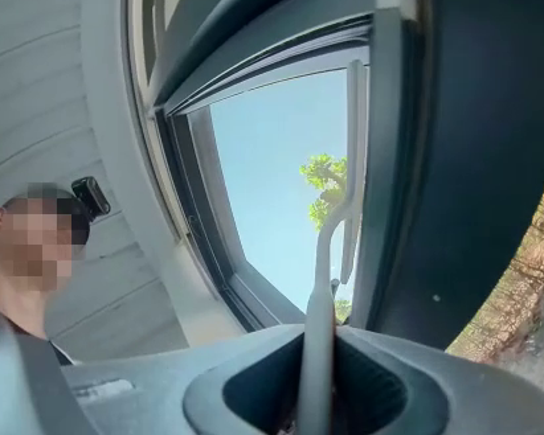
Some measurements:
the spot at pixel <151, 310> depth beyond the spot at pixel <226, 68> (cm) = 164
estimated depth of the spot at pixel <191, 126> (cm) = 69
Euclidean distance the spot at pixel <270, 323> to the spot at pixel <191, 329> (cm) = 38
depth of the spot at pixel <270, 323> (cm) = 71
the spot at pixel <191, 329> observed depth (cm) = 81
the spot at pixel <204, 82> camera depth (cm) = 25
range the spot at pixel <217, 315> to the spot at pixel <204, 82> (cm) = 88
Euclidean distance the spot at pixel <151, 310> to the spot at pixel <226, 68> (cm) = 227
